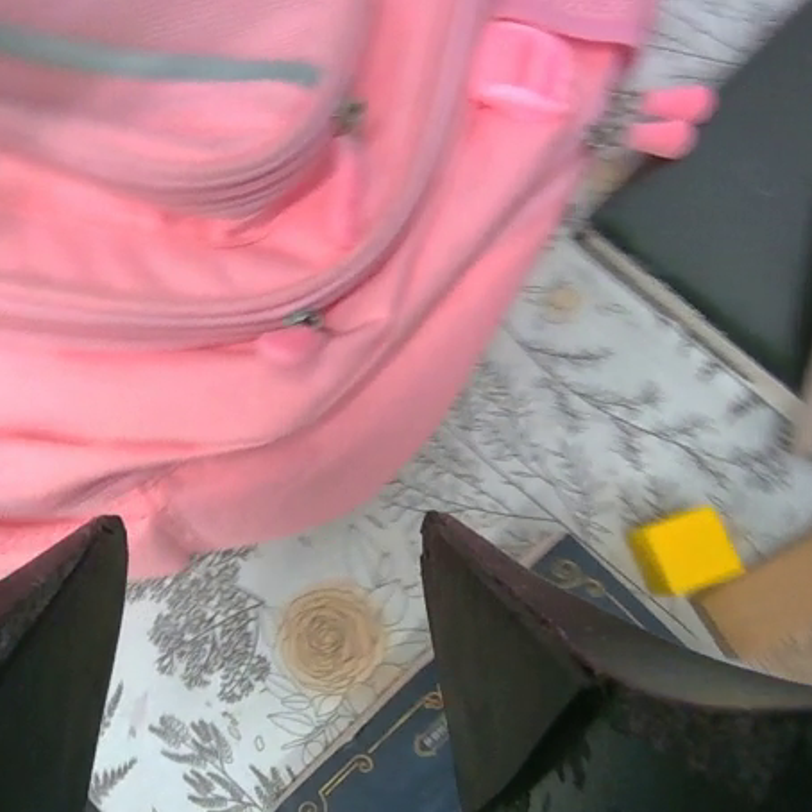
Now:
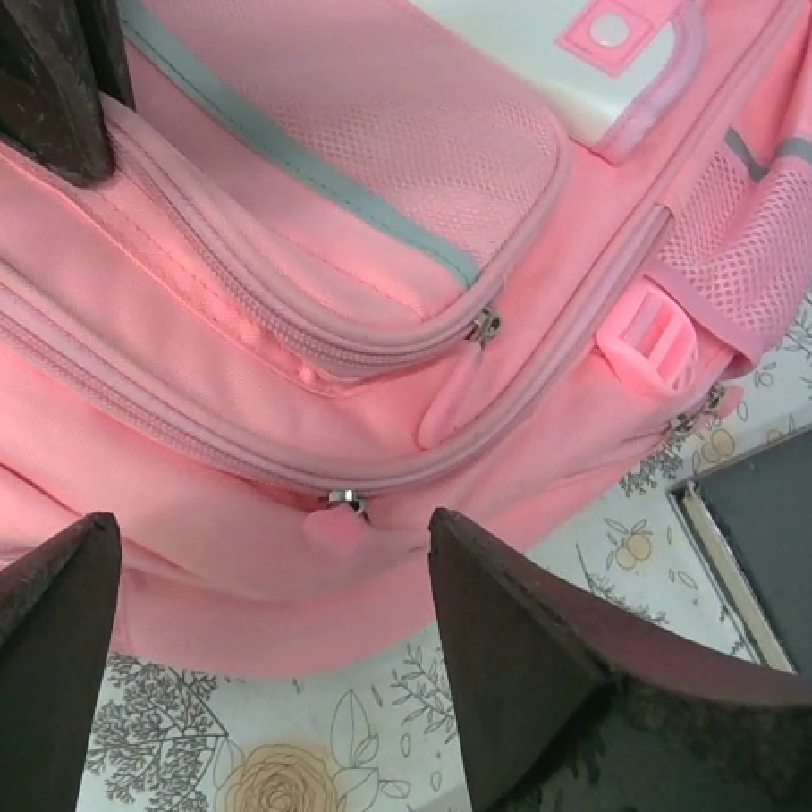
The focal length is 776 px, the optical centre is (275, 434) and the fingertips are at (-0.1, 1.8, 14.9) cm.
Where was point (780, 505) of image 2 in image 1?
[678, 204]
